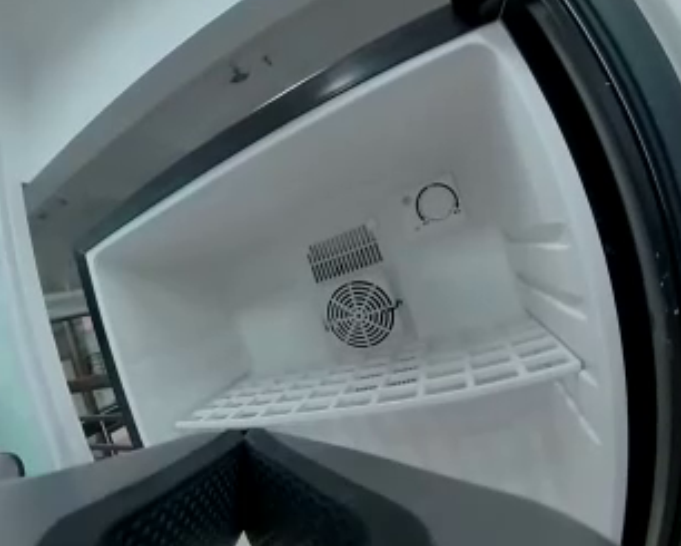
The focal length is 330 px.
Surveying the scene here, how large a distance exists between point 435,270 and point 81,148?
1.568 metres

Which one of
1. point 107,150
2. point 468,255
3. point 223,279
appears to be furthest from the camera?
point 107,150

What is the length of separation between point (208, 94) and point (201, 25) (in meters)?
1.687

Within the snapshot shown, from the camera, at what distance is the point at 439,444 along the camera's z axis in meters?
0.382

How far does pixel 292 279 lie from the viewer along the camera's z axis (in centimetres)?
41.5

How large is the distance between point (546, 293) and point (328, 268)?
23.1cm

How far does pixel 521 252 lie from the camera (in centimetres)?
28.1

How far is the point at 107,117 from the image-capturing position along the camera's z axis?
1.077 m

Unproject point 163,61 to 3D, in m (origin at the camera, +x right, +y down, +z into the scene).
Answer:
(-0.588, -0.768, 0.962)

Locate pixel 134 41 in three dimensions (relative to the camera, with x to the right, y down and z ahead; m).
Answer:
(-0.737, -0.913, 0.974)

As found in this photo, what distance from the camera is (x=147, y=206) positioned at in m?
0.211

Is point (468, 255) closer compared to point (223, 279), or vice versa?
point (468, 255)

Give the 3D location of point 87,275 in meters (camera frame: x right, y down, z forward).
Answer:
(-0.241, 0.002, 0.263)

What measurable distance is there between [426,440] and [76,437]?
5.410ft

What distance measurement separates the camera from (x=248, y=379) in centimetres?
42.4

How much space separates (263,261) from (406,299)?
18.0 centimetres

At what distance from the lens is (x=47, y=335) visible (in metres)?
1.201

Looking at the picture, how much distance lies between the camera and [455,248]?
1.178ft

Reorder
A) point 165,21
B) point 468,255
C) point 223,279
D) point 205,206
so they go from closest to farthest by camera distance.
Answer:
point 205,206
point 468,255
point 223,279
point 165,21

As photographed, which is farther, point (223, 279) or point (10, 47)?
point (10, 47)

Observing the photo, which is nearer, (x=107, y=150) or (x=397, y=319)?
(x=397, y=319)

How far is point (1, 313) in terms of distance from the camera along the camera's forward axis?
111.5cm

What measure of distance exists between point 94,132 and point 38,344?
3.393 ft
